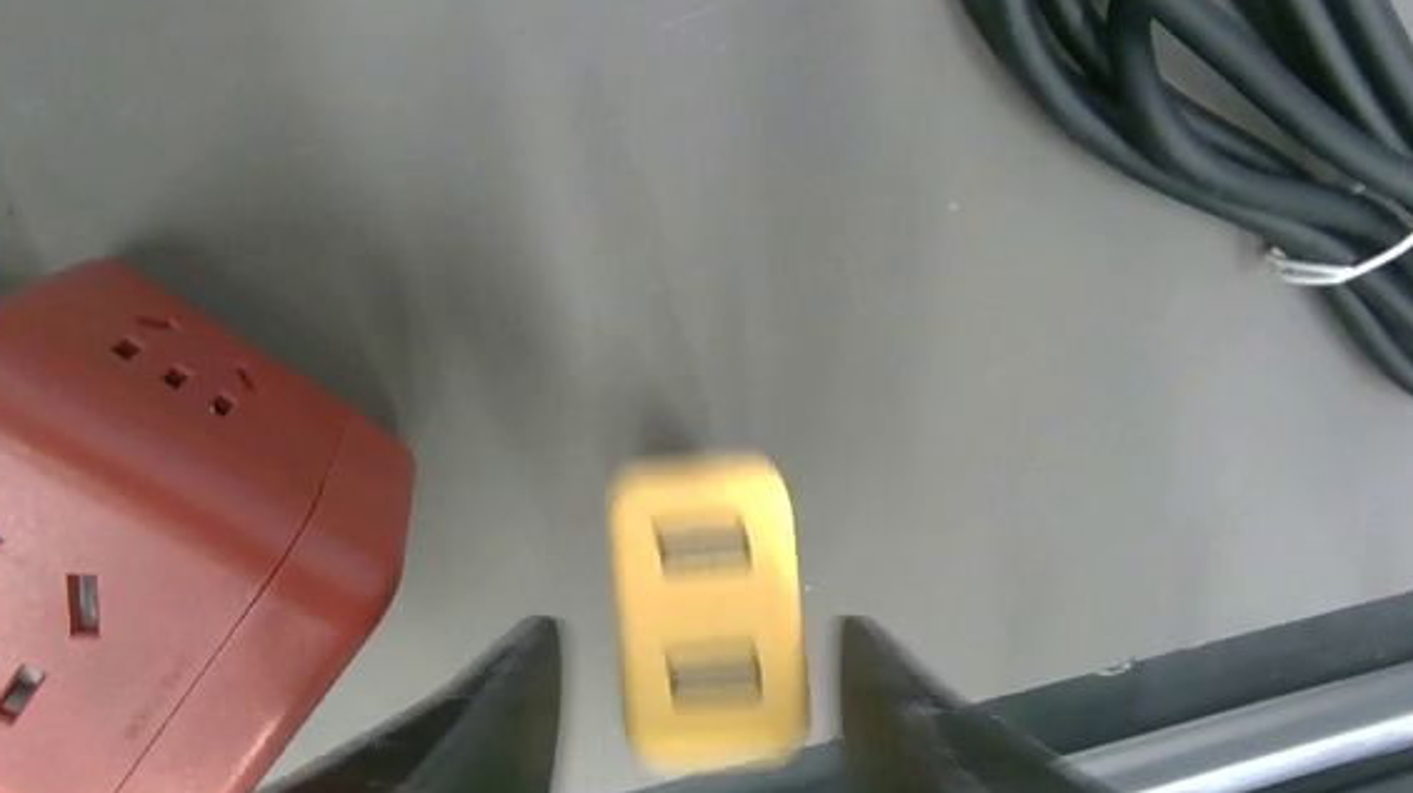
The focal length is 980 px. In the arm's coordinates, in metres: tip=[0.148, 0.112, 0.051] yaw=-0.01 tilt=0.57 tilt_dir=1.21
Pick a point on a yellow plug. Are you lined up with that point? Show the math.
Yellow plug: pixel (701, 526)
Where the gripper would land: (700, 636)
Offset right in the image ≈ -0.001 m
Offset up in the image ≈ 0.020 m
Image right, in the arm's axes = (cos(yaw), sin(yaw)) = (cos(-0.01), sin(-0.01)) = (1.000, -0.010)
Image up, in the arm's axes = (-sin(yaw), cos(yaw)) = (0.010, 1.000)
Move = offset right × image right + offset up × image up = -0.001 × (1.000, -0.010) + 0.020 × (0.010, 1.000) = (-0.001, 0.020) m
Target = tip + move = (0.148, 0.112) + (-0.001, 0.020) = (0.147, 0.132) m
Length of the move = √((-0.001)² + 0.020²) = 0.02002 m
Lined up (within 0.02 m)? 0.02002 ≥ 0.02, so no
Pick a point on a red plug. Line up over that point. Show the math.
Red plug: pixel (166, 526)
Where the gripper would land: (700, 636)
Offset right in the image ≈ -0.067 m
Offset up in the image ≈ 0.027 m
Image right, in the arm's axes = (cos(yaw), sin(yaw)) = (cos(-0.01), sin(-0.01)) = (1.000, -0.010)
Image up, in the arm's axes = (-sin(yaw), cos(yaw)) = (0.010, 1.000)
Move = offset right × image right + offset up × image up = -0.067 × (1.000, -0.010) + 0.027 × (0.010, 1.000) = (-0.067, 0.028) m
Target = tip + move = (0.148, 0.112) + (-0.067, 0.028) = (0.081, 0.140) m
Length of the move = √((-0.067)² + 0.028²) = 0.073 m
Lined up to begin with (within 0.02 m)? 0.073 ≥ 0.02, so no
